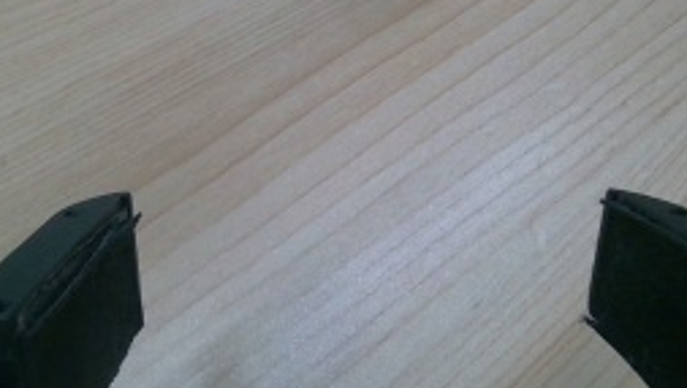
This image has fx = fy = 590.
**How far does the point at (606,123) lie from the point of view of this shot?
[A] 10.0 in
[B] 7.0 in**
B

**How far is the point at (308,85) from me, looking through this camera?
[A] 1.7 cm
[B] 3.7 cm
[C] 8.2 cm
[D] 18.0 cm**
D

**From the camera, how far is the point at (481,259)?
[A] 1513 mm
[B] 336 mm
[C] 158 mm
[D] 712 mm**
C

